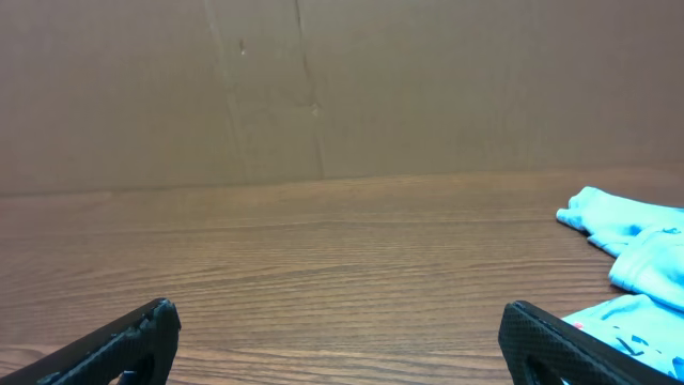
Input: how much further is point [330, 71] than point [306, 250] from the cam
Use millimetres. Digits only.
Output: 114
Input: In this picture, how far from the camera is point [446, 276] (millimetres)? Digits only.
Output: 375
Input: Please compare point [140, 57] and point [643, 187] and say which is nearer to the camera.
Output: point [643, 187]
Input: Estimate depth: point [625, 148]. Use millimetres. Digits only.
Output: 564
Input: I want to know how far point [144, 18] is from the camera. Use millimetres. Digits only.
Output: 553
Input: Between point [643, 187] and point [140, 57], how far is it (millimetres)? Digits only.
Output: 813
